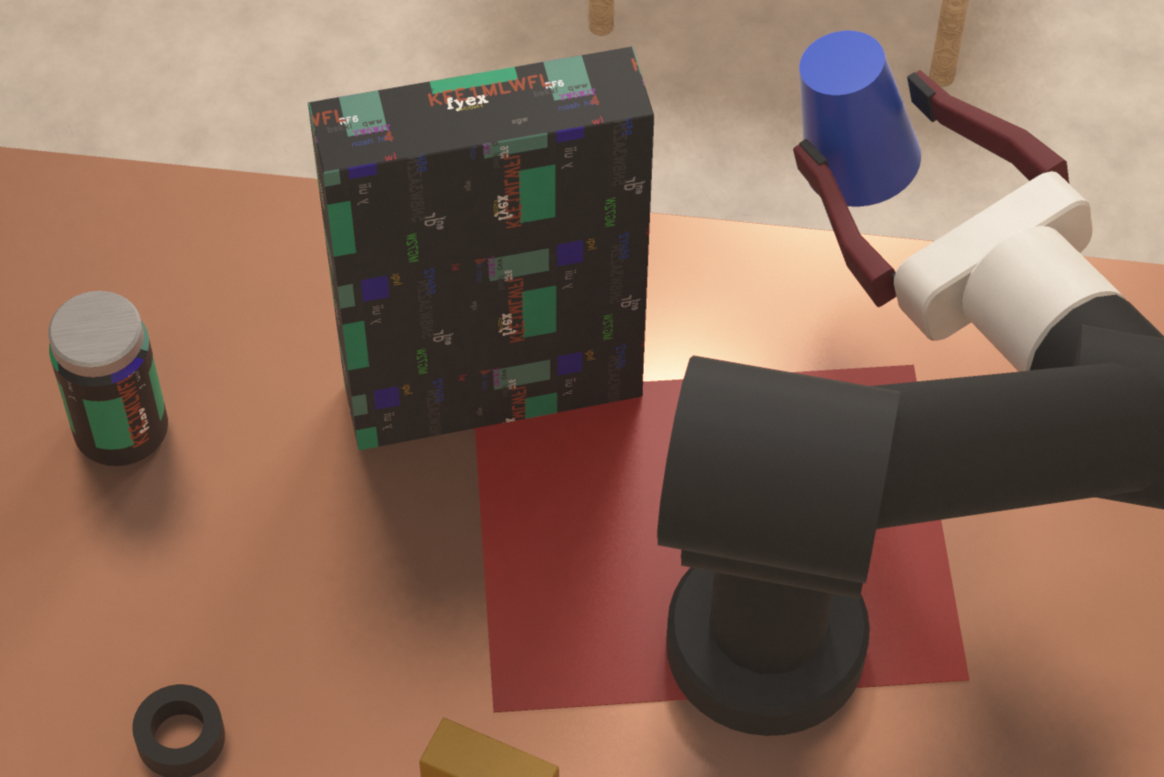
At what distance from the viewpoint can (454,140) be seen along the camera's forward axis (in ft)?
4.88

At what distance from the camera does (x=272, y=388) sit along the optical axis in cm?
174.8

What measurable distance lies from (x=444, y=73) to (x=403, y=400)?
4.107 ft

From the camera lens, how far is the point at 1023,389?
1.36 m

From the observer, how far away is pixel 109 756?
5.251 ft

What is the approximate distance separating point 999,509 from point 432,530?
452mm

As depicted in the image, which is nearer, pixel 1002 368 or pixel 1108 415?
pixel 1108 415

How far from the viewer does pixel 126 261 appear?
1.80m

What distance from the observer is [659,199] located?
2.79 m

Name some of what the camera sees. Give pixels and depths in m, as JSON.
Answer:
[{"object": "box", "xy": [488, 243], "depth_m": 1.564}, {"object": "jar", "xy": [107, 378], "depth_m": 1.629}]

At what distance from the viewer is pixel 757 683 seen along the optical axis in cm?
158.9

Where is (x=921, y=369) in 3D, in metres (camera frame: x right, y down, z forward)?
(0.227, -0.012, 1.758)

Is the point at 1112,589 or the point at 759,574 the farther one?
the point at 1112,589

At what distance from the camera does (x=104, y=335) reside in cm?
162.6

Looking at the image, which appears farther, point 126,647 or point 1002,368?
point 1002,368

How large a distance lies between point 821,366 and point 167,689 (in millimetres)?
484

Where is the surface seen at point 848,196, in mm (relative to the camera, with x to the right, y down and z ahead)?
(168, -121, 1660)

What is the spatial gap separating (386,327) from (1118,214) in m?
1.36
